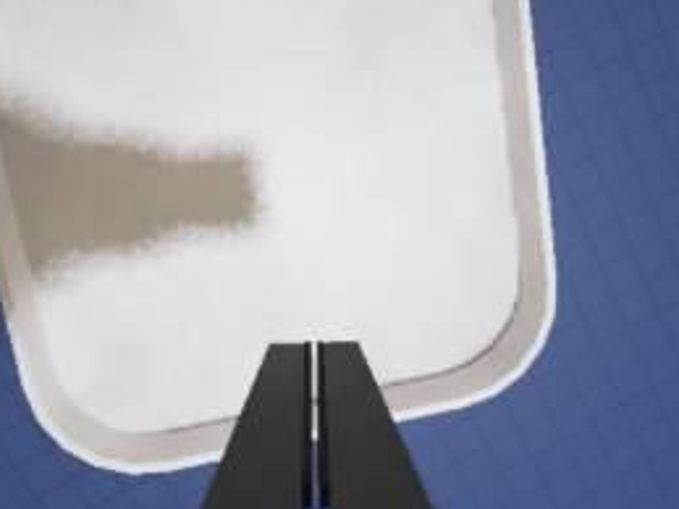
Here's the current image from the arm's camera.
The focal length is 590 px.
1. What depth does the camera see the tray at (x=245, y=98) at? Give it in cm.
19.9
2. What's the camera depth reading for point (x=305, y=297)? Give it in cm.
22.1
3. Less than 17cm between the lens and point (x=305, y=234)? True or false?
False
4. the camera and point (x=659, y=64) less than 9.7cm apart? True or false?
False
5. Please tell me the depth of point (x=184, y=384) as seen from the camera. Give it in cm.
22.0
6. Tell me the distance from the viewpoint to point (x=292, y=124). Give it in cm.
20.4
